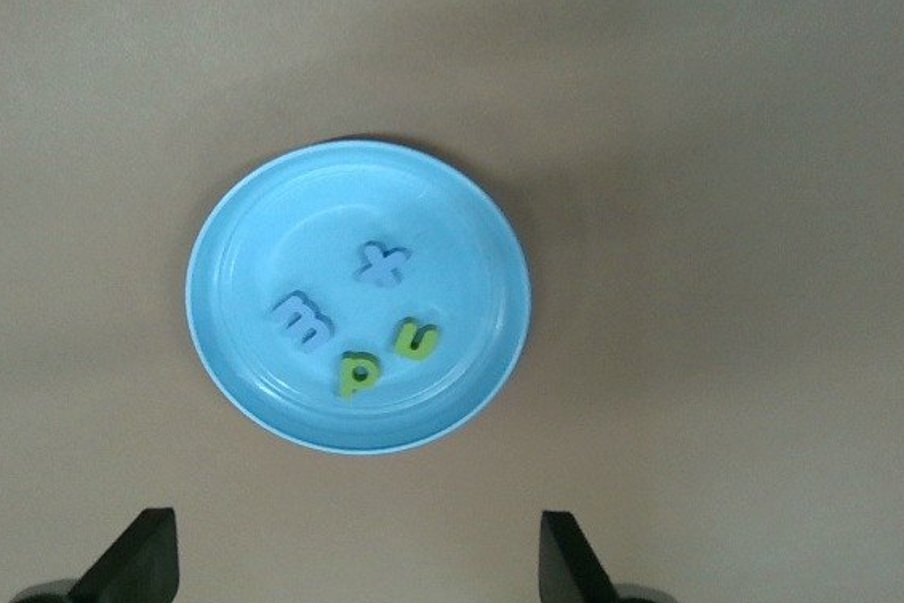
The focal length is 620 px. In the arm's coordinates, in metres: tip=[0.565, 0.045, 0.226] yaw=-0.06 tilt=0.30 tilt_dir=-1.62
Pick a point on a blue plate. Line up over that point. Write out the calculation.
Blue plate: pixel (357, 288)
Where the gripper would land: (377, 275)
Error right in the image ≈ -0.012 m
Error up in the image ≈ -0.011 m
Image right, in the arm's axes = (cos(yaw), sin(yaw)) = (cos(-0.06), sin(-0.06)) = (0.998, -0.060)
Image up, in the arm's axes = (-sin(yaw), cos(yaw)) = (0.060, 0.998)
Move = error right * image right + error up * image up = -0.012 * (0.998, -0.060) + (-0.011) * (0.060, 0.998) = (-0.013, -0.010) m
Goal = tip + move = (0.565, 0.045) + (-0.013, -0.010) = (0.552, 0.035) m
Length of the move = sqrt((-0.013)^2 + (-0.010)^2) = 0.016 m
Lined up already (within 0.02 m)? 0.016 < 0.02, so yes
